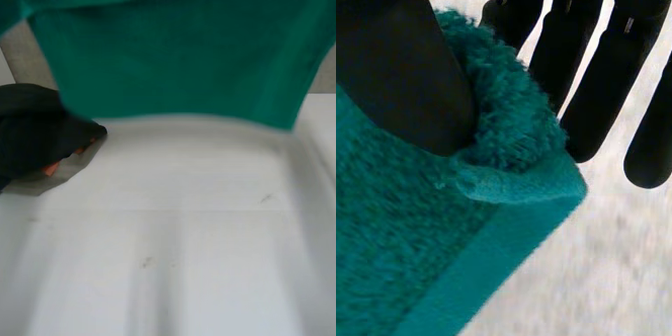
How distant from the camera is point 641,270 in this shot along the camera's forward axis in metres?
0.56

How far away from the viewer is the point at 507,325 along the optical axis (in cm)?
50.8

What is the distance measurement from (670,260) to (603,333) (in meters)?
0.15

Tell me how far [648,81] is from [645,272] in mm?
325

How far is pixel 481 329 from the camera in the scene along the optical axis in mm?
500

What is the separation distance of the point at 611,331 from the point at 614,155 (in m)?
0.26

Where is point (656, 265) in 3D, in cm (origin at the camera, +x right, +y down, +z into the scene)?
(22.1, 14.2, 56.4)

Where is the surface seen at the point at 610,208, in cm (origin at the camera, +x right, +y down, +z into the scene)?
(15.9, 5.9, 58.5)

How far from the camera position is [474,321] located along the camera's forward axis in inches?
19.78

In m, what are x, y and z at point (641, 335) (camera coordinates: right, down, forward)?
(0.187, 0.228, 0.528)

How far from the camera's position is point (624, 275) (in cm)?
55.2

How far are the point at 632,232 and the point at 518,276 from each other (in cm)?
18.2

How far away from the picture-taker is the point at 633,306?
0.54 metres

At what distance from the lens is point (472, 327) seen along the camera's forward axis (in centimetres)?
50.1

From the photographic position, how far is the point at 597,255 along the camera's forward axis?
556 mm

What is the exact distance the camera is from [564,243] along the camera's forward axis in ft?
1.82
